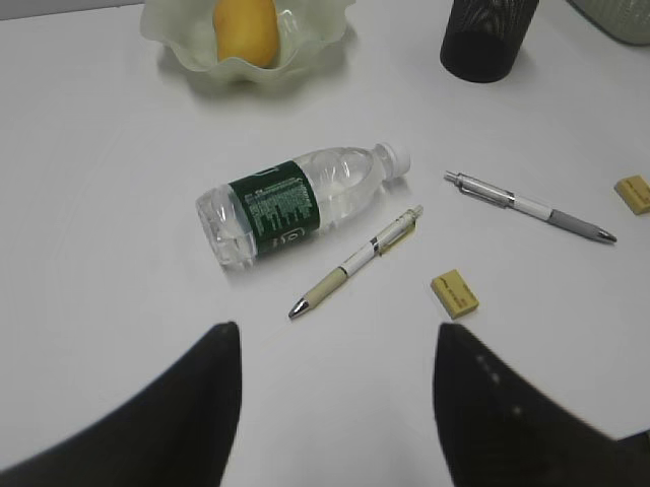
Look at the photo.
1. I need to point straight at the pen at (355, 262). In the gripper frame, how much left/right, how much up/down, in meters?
Right: 0.02 m, down: 0.09 m
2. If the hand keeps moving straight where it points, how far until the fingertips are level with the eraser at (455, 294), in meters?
0.23 m
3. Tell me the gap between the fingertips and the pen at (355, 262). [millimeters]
270 mm
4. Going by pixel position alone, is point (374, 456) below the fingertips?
Yes
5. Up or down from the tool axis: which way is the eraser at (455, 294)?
Down
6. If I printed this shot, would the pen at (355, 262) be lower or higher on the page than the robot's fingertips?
Higher
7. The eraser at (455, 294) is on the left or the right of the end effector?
Right
